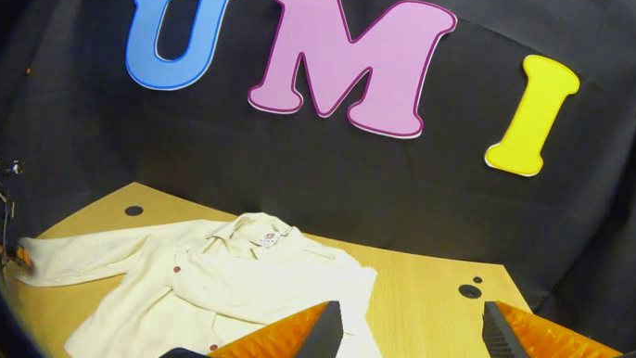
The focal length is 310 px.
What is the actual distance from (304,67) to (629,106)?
84.5 cm

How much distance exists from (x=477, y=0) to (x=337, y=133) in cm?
43.2

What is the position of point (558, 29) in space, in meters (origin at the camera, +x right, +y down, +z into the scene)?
(0.495, -0.397, 0.413)

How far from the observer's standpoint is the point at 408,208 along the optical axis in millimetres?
647

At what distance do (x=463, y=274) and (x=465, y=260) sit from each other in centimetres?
8.7

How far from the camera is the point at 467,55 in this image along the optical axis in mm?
481

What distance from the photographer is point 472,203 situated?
2.014 feet

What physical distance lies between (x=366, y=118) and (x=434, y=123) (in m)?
0.14

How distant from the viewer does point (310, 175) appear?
2.143 feet

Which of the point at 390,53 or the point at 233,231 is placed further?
the point at 233,231

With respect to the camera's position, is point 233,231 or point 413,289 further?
point 233,231

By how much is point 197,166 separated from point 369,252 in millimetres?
489

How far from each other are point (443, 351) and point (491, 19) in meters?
0.72

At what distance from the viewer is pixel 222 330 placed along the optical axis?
387mm

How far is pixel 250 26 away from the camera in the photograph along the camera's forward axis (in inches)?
20.40

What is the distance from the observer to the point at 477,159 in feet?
1.86

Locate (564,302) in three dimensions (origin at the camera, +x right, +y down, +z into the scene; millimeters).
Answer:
(702, 446, 587)

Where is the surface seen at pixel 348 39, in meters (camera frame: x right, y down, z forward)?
(0.038, -0.294, 0.500)

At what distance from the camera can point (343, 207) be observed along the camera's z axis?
0.68m

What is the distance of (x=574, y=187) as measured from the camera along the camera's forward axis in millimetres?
554
